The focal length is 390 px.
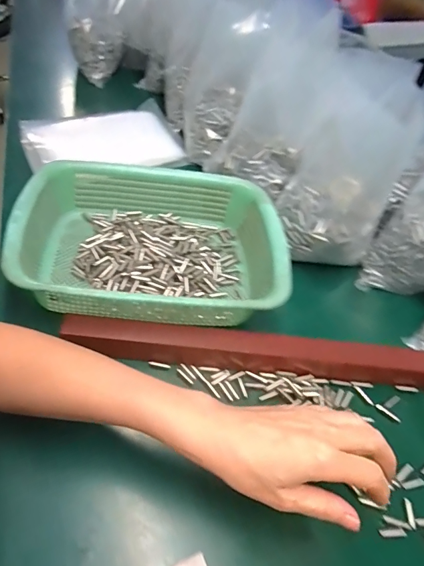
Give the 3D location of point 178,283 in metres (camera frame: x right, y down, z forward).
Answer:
(-0.042, 0.000, 0.455)

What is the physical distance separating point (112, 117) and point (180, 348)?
468mm

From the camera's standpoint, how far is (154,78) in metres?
0.764

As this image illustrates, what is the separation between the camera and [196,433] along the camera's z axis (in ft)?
0.866

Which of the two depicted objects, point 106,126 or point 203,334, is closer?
point 203,334

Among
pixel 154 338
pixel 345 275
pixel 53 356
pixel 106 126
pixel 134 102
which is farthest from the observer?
pixel 134 102

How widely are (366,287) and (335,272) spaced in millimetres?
45

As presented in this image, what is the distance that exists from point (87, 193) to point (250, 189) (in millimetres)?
213

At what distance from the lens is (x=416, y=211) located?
506mm

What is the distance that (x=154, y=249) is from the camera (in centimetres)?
45.9

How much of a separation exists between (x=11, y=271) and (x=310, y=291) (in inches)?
15.63

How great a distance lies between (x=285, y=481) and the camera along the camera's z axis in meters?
0.260

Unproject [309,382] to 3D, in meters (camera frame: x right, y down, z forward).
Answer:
(0.098, 0.102, 0.422)

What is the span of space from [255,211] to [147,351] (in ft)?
0.771

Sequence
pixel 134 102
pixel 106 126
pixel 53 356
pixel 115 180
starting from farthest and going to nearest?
pixel 134 102 > pixel 106 126 > pixel 115 180 > pixel 53 356

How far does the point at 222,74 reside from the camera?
0.589 metres

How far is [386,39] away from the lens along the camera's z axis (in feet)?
2.988

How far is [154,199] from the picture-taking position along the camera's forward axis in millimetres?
521

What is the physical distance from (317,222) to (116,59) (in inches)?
23.09

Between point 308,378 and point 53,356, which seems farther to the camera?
point 308,378

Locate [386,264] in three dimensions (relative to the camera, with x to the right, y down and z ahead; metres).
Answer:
(0.215, -0.024, 0.522)

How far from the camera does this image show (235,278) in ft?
1.610

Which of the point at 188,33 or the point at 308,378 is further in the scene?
the point at 188,33
